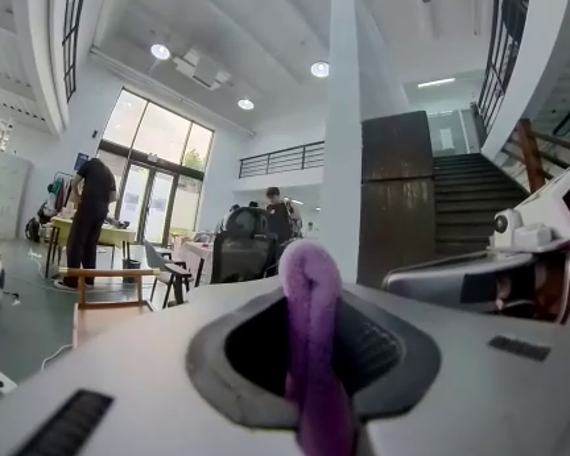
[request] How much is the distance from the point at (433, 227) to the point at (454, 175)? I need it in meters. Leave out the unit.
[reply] 3.03
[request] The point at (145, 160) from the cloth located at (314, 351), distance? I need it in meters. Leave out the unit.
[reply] 6.31
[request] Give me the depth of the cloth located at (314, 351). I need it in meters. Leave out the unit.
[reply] 0.09
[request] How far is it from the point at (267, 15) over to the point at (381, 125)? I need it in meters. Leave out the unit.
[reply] 5.10
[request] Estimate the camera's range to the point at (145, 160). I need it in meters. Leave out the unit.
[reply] 4.73
